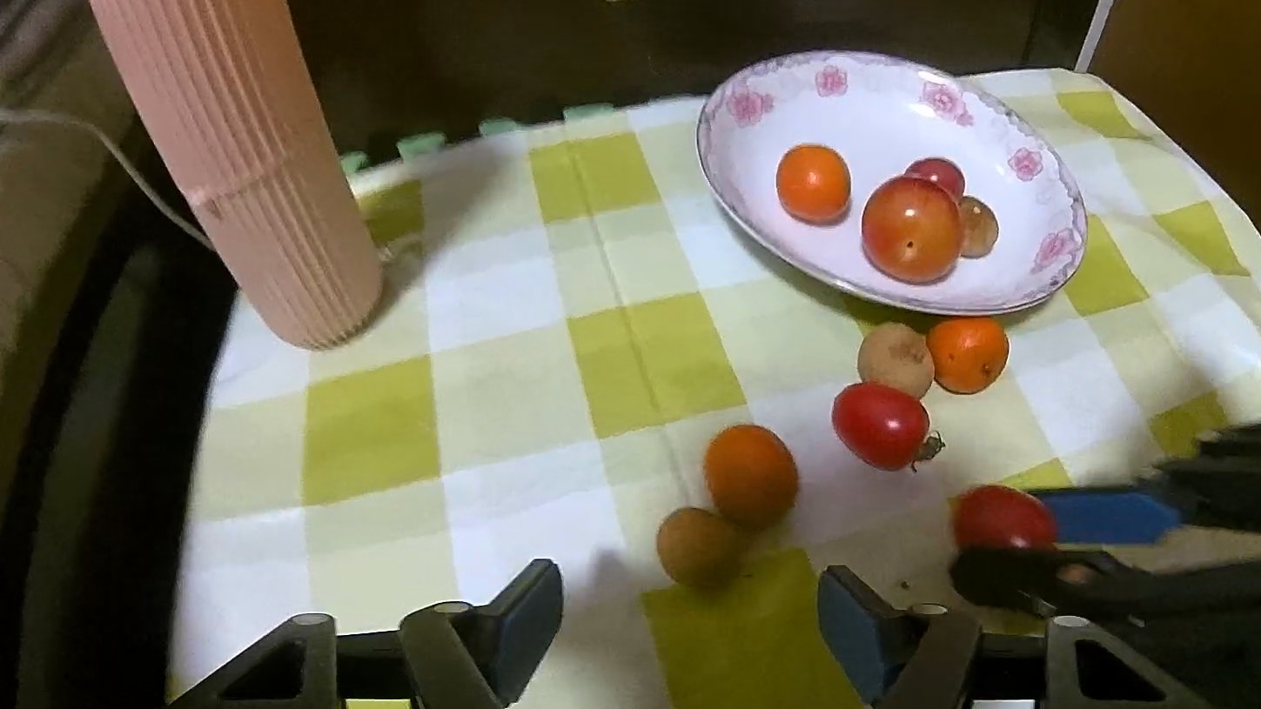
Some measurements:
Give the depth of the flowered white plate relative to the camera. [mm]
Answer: 316 mm
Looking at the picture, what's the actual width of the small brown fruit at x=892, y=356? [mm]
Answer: 29 mm
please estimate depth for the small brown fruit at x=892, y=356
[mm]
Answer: 226 mm
